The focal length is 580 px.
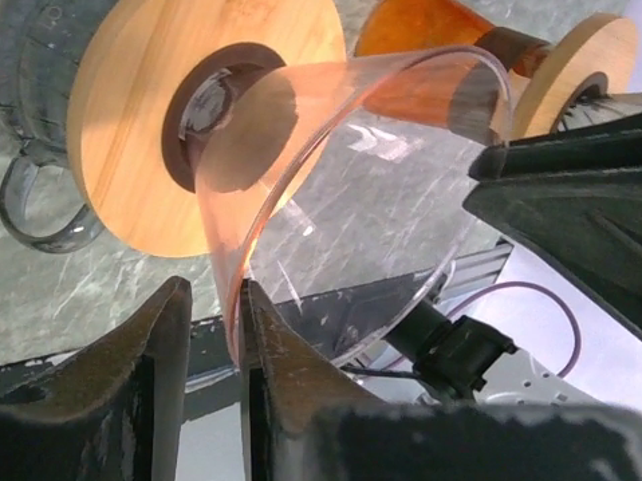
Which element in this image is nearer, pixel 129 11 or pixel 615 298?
pixel 129 11

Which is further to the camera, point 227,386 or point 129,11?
point 227,386

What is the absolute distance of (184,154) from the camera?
0.206 meters

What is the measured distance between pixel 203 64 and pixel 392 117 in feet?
0.214

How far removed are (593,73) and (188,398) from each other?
379 mm

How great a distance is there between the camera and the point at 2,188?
25.2cm

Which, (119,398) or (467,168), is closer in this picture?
(119,398)

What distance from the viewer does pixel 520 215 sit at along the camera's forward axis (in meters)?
0.195

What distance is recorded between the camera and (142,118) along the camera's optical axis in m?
0.184

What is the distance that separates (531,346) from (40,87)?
820 mm

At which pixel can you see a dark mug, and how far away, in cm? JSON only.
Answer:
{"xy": [26, 36], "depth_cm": 21.6}

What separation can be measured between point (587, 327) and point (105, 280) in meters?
0.699

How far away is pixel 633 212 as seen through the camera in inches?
7.17

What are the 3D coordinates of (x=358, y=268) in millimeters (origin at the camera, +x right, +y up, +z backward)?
(12, -10, -208)

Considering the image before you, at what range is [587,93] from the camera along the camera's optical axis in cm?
35.2

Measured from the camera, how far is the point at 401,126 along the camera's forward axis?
0.195 m

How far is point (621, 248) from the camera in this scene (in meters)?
0.193

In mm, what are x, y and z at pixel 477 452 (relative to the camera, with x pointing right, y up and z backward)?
(9, -12, -34)
